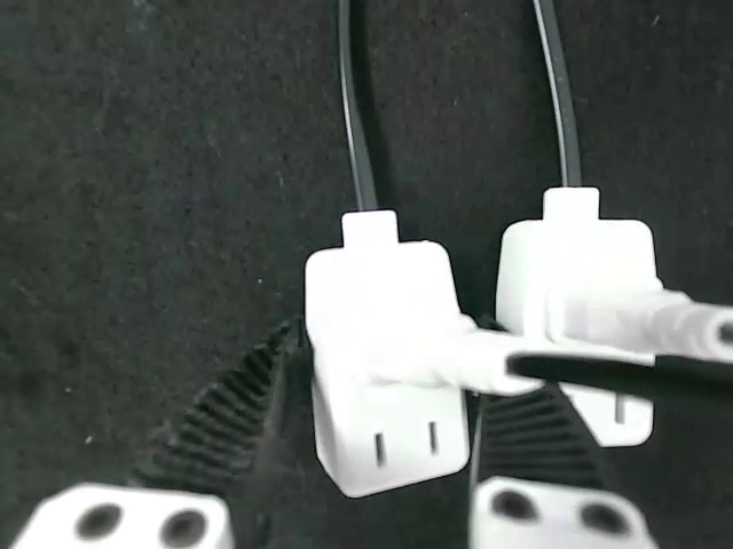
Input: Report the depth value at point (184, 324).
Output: 11.6 cm
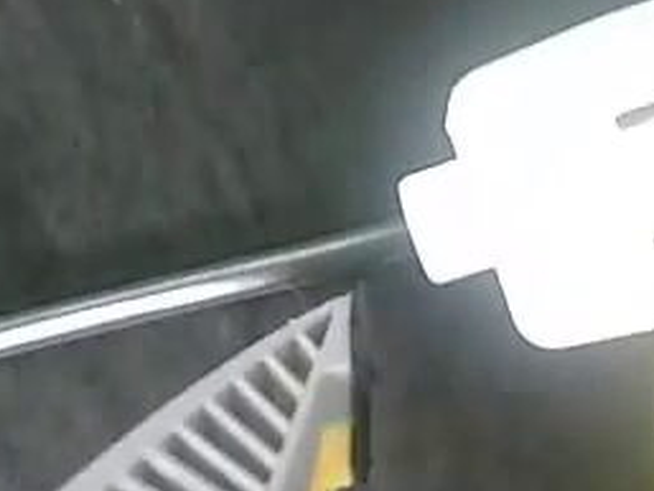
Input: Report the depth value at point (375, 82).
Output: 13.1 cm
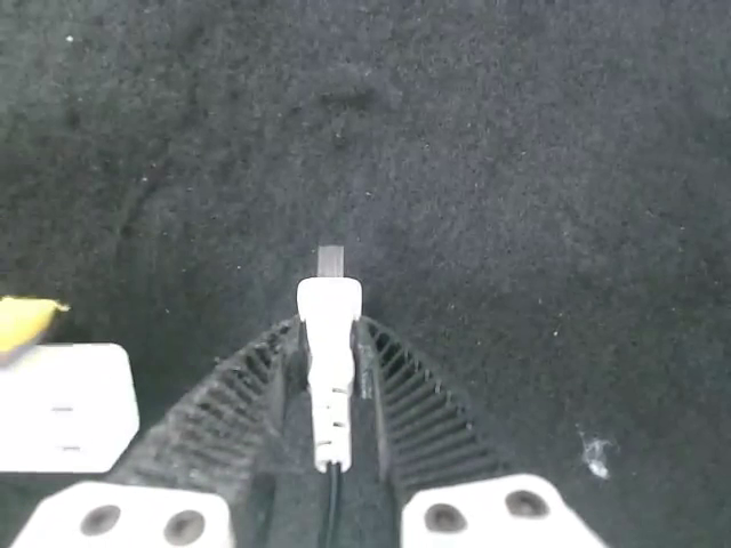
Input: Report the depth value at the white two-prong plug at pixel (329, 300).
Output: 12.4 cm
